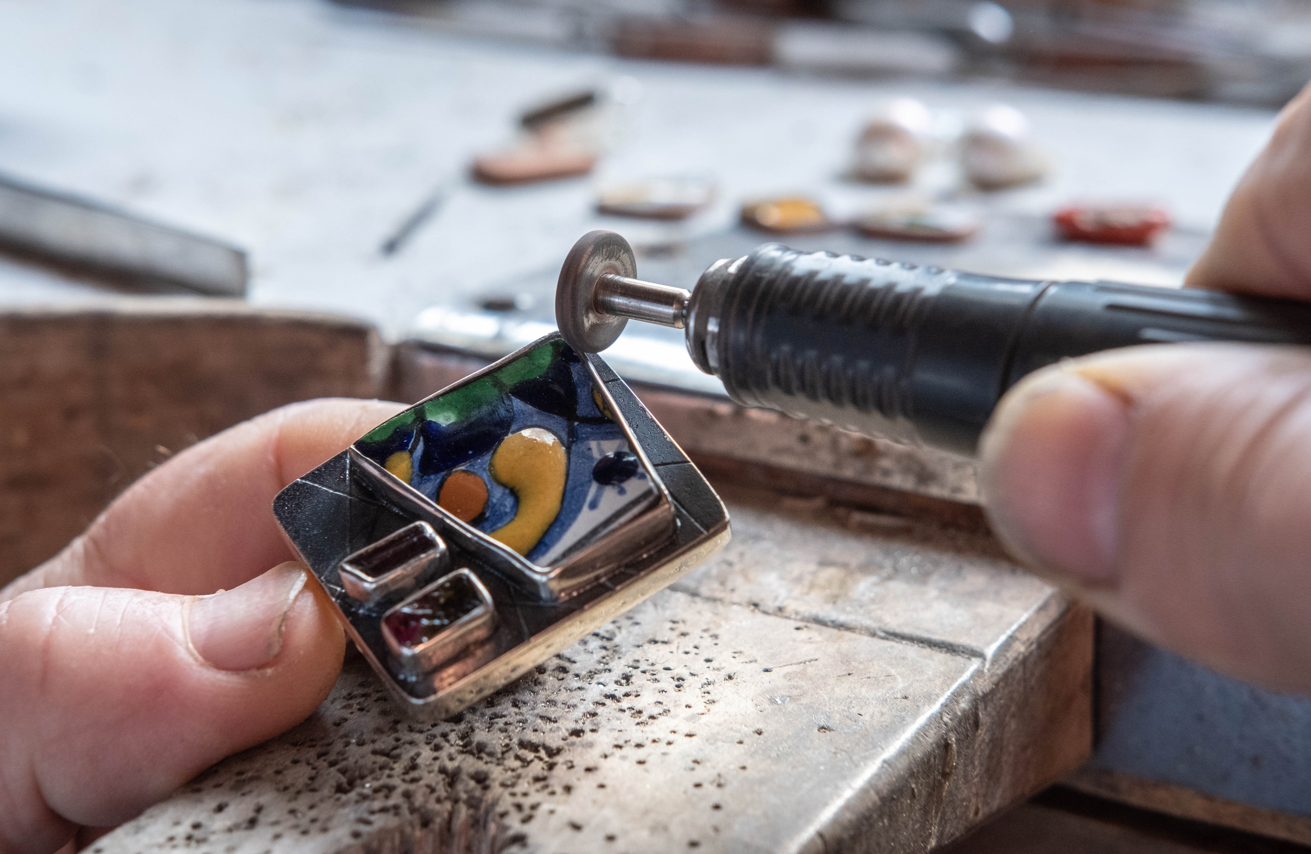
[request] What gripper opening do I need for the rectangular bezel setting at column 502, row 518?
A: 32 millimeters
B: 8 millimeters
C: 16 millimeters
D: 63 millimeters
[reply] A
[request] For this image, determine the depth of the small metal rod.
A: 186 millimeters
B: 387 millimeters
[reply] A
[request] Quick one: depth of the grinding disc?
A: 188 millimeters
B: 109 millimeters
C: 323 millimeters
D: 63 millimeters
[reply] A
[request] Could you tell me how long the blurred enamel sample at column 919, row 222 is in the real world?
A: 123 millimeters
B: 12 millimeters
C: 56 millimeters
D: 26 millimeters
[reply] D
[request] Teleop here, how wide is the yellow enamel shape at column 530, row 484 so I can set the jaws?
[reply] 8 millimeters
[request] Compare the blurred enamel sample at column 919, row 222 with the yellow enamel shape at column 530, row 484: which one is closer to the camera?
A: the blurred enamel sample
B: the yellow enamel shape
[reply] B
